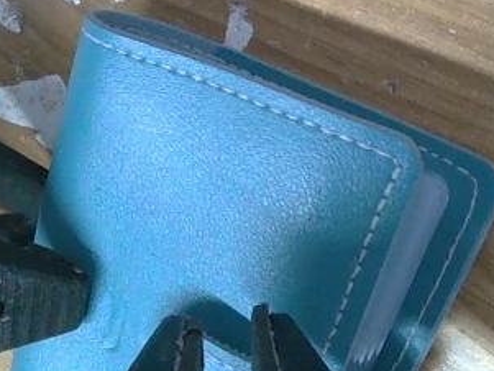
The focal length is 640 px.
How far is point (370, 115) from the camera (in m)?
0.113
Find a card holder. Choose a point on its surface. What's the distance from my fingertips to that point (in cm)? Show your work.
Where the fingertips would meet: at (227, 350), depth: about 9.6 cm
Card holder: at (219, 184), depth: about 11.0 cm
Ahead = object depth - fingertip depth = 11.0 - 9.6 = 1.4 cm
Right of the fingertips: about -0.1 cm
Down from the fingertips: about -2.3 cm
Distance = sqrt(ahead^2 + right^2 + down^2) = sqrt(1.4^2 + (-0.1)^2 + (-2.3)^2) = 2.7 cm
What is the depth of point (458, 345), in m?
0.114
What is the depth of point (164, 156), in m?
0.114
